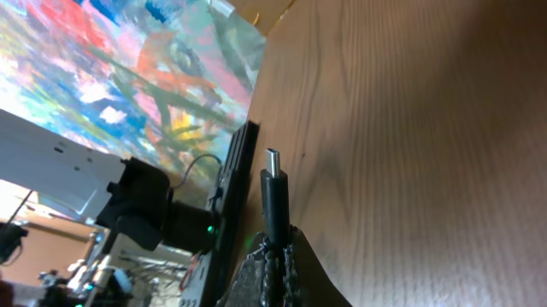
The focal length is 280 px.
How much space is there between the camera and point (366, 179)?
0.777 feet

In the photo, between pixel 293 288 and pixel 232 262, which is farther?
pixel 232 262

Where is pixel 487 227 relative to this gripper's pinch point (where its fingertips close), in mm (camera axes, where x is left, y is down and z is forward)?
(-118, 6, 55)

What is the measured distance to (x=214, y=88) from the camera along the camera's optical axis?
96.8 cm

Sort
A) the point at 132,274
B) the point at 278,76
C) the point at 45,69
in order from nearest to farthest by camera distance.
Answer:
the point at 278,76
the point at 45,69
the point at 132,274

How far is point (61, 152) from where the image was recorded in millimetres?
289

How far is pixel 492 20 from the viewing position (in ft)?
0.66

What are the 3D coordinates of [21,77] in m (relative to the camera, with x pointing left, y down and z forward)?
(0.970, -0.292, 1.069)

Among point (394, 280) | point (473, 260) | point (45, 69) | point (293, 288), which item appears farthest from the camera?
point (45, 69)

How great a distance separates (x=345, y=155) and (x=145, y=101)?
1017mm

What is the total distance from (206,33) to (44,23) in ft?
1.68

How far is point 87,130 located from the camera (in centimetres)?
132.6

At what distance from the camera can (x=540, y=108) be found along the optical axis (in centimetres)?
15.3

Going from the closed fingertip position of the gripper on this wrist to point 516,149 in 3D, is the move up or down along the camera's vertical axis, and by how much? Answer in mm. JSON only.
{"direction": "up", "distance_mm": 36}

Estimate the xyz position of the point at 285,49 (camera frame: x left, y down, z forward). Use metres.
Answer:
(-0.030, -0.208, 0.564)

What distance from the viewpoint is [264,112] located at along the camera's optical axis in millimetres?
506

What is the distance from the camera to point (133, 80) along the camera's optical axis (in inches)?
39.28

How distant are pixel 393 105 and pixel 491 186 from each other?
0.11 meters

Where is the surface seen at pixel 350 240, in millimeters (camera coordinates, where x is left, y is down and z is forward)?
(-64, 71, 221)

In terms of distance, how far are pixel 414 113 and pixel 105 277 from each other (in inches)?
56.29

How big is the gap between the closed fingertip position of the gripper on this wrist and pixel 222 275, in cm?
29.2

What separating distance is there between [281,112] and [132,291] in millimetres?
1257

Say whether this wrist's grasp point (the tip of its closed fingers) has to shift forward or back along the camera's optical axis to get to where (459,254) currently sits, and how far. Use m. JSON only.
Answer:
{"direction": "forward", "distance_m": 0.060}

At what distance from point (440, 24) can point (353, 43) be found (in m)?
0.12

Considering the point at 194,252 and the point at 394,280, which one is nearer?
the point at 394,280

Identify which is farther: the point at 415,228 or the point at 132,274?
the point at 132,274

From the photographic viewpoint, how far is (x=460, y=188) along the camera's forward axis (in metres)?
0.17
